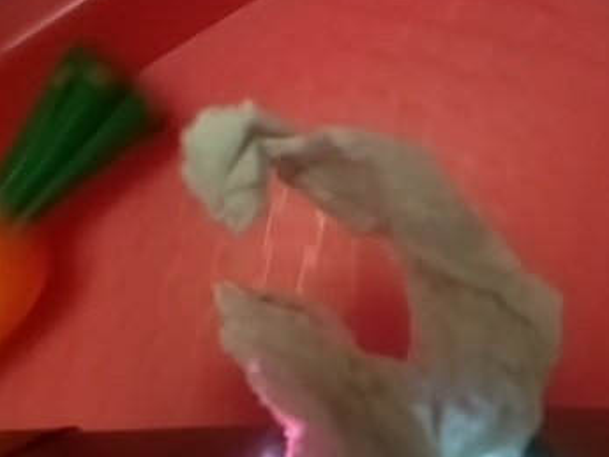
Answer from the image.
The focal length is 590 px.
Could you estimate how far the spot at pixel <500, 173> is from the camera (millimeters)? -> 111 mm
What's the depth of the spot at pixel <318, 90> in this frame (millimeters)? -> 116 mm
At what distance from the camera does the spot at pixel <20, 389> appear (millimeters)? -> 114 mm
